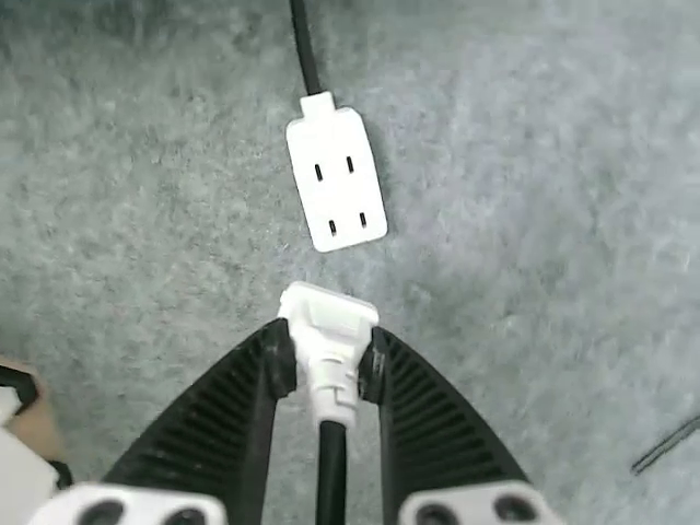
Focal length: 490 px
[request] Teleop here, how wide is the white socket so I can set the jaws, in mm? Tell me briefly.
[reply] 31 mm
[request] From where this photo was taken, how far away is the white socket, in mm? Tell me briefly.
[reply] Around 187 mm.
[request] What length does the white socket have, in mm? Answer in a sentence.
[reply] It's about 58 mm long.
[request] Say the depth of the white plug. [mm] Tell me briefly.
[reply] 129 mm from the camera.
